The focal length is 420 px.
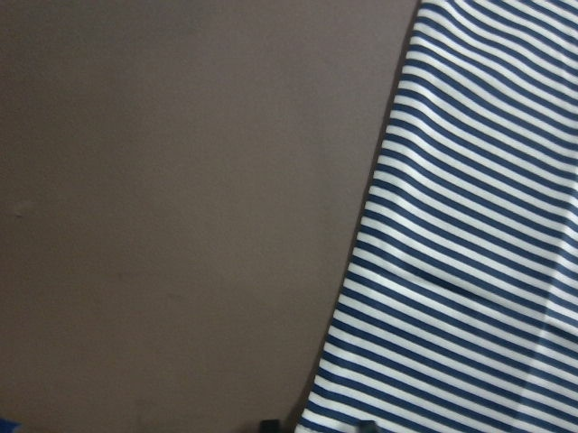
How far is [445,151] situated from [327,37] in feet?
0.22

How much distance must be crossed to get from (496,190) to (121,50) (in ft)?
0.52

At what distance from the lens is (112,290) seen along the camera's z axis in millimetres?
155

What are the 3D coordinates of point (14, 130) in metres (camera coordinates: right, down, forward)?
(-0.101, -0.033, 0.154)

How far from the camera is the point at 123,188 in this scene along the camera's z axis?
0.517ft

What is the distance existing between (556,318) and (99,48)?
21.3 cm

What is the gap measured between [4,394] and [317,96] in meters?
0.16

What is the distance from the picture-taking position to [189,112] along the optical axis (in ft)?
0.53

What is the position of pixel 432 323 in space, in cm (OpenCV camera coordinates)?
(5.7, 4.2, 16.7)

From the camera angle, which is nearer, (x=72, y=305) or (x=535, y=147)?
(x=72, y=305)

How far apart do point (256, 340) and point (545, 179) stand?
138mm

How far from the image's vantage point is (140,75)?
0.16m

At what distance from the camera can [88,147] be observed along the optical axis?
157mm

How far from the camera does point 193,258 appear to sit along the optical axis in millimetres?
159

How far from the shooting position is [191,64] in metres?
0.16

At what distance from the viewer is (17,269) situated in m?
0.15

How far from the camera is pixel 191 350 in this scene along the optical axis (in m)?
0.16

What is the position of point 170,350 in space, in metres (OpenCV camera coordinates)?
(-0.044, 0.049, 0.157)

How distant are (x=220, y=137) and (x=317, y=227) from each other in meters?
0.05
